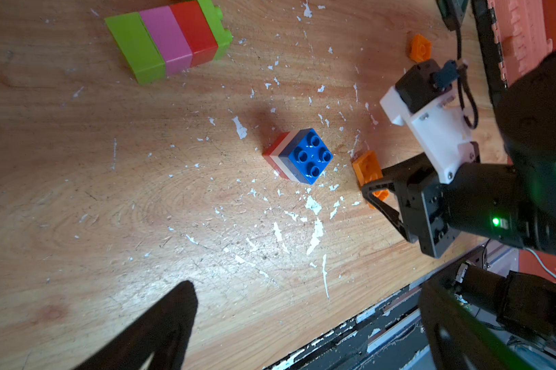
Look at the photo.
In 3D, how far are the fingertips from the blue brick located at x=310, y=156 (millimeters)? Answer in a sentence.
Measured from the fingertips, the blue brick located at x=310, y=156 is 105 mm away.
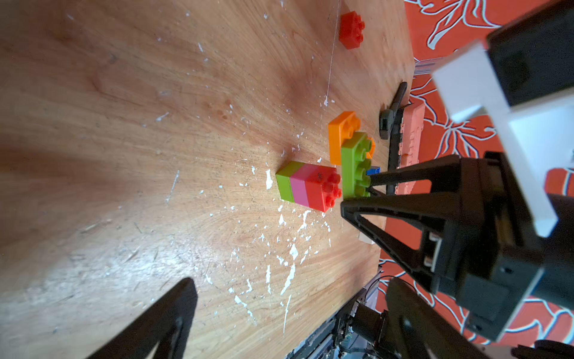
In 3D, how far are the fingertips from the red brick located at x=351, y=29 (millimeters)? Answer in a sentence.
Measured from the fingertips, the red brick located at x=351, y=29 is 307 mm away.
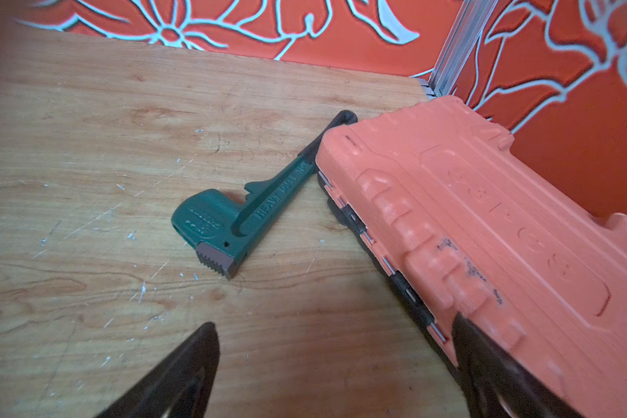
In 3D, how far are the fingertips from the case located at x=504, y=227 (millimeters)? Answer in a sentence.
Measured from the fingertips, the case located at x=504, y=227 is 148 mm away.
